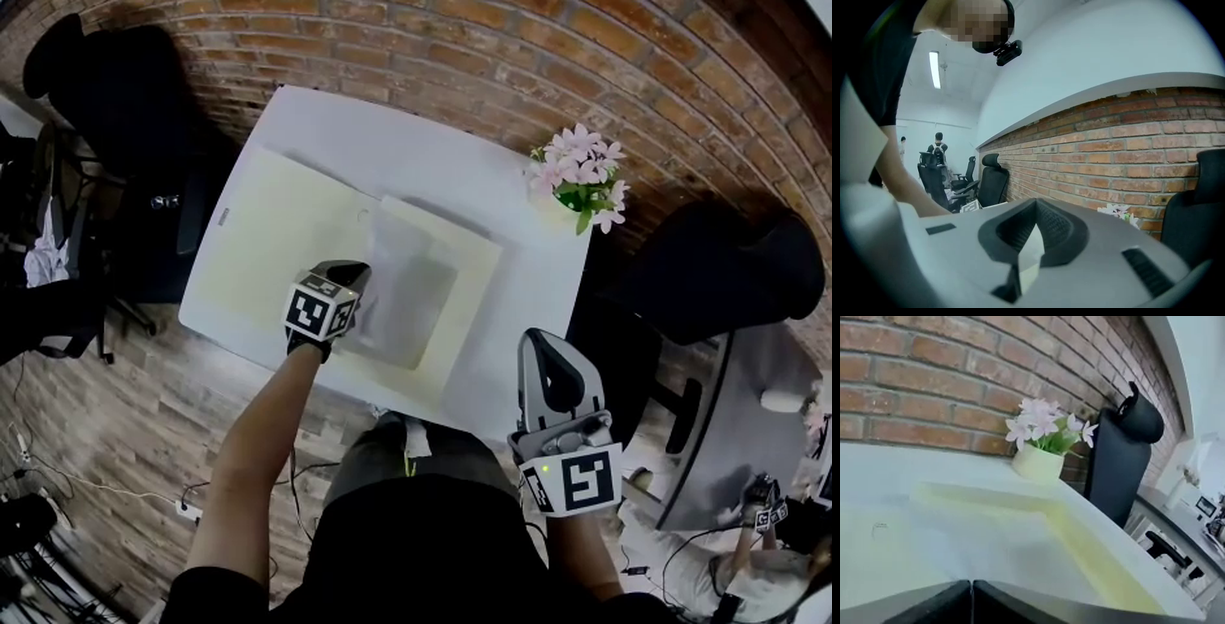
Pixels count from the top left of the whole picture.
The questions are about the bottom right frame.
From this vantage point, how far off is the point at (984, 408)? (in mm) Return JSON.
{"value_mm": 427}
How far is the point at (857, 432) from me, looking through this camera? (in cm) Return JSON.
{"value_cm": 25.4}
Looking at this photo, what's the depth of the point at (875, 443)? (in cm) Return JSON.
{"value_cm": 28.9}
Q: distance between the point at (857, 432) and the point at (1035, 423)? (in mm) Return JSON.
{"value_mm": 375}
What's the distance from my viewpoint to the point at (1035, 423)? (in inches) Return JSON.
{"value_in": 15.6}
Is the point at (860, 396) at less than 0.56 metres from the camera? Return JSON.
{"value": true}
